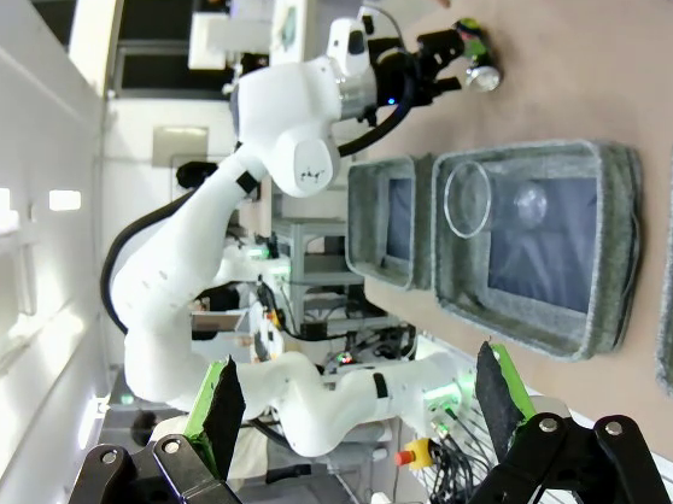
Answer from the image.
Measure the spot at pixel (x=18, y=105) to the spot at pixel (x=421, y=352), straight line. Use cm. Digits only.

312.3

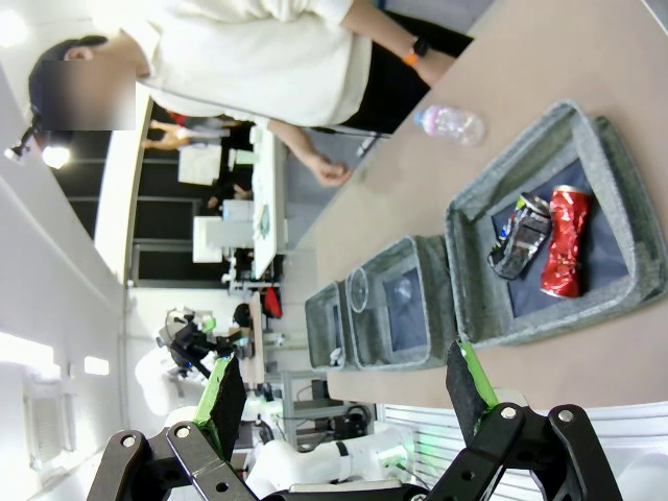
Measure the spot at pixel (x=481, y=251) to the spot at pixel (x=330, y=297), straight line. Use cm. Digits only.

65.1

